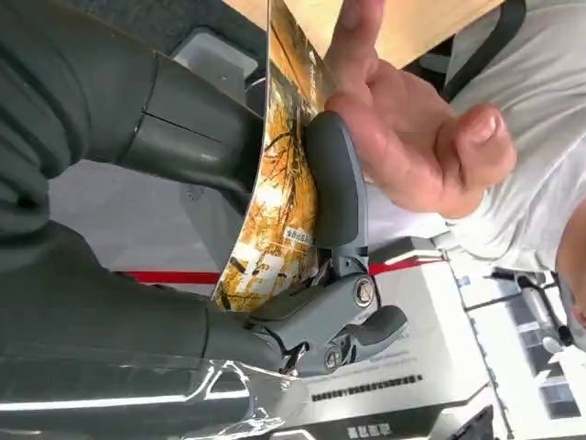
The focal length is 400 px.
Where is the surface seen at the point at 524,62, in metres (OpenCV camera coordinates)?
(0.399, -0.272, 0.651)

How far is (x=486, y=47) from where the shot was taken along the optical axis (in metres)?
0.672

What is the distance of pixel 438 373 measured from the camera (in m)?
4.545

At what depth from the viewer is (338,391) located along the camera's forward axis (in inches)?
203.32

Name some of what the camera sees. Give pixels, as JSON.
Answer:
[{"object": "card", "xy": [277, 196]}]

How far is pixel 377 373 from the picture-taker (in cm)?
499.6

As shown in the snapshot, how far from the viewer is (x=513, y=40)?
0.668 m

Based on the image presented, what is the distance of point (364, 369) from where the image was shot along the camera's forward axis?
5.093m

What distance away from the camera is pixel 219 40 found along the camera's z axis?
1.398 m

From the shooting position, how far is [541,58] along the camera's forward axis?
0.635 metres

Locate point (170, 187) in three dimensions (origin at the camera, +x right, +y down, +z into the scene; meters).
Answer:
(-0.707, -0.189, 2.373)
